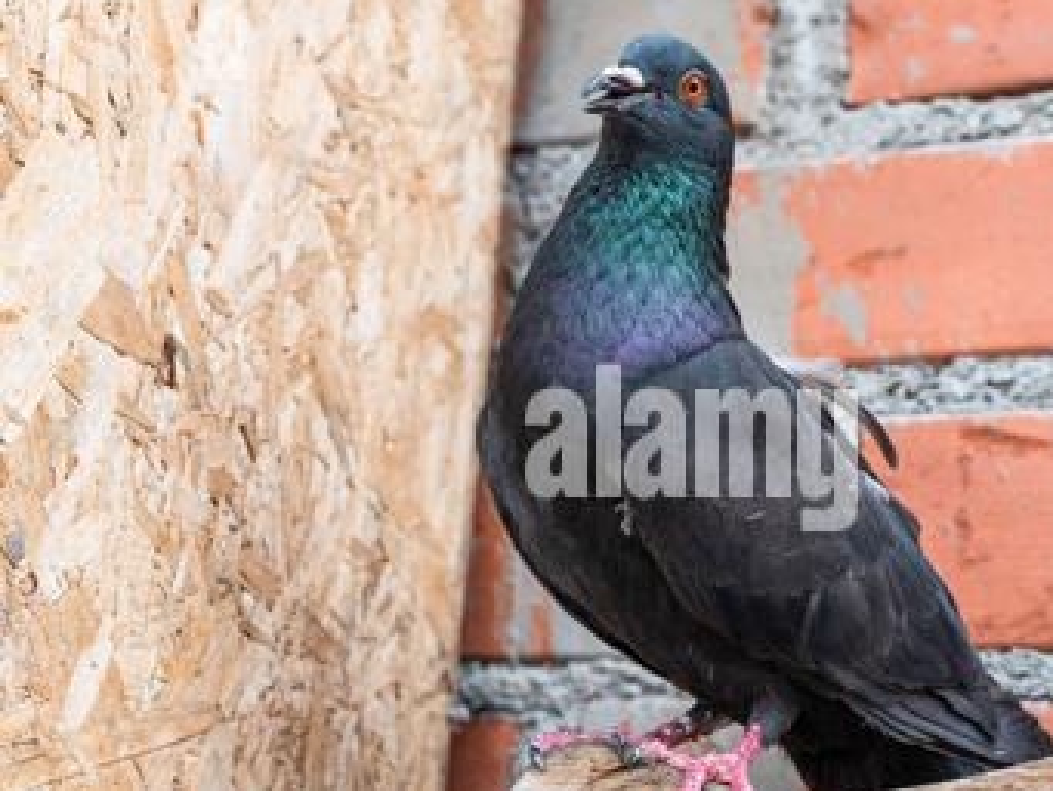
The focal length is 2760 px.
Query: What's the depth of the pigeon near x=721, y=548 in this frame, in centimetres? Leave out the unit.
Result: 73.7
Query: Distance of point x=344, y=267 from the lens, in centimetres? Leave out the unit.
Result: 81.7
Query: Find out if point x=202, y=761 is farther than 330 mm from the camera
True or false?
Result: True.
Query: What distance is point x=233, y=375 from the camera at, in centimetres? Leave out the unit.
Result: 76.1
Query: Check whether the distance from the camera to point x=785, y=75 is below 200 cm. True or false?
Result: True.
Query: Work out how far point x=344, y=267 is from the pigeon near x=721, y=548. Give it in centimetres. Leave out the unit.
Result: 15.9
